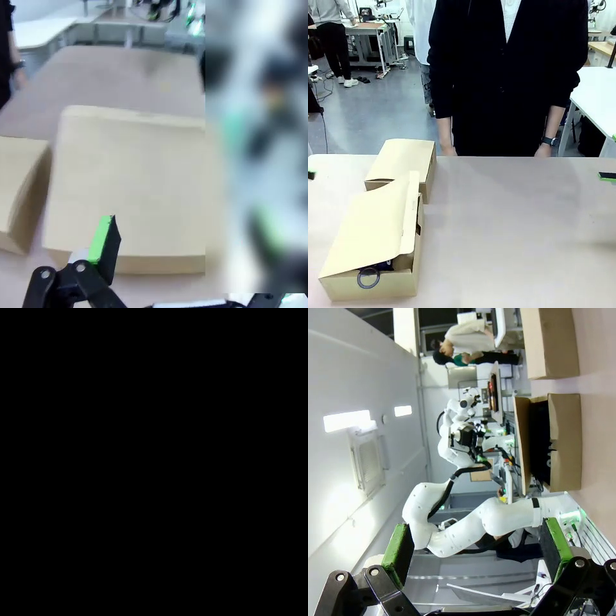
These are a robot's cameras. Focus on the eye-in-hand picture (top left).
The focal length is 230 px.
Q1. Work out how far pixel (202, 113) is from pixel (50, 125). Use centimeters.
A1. 41 centimeters.

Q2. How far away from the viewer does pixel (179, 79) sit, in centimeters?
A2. 78 centimeters.

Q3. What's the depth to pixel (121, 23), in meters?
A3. 2.10 meters.

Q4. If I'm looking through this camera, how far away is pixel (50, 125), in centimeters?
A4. 54 centimeters.

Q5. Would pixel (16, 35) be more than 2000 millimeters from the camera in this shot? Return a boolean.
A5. False

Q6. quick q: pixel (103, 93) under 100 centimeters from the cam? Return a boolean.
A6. True

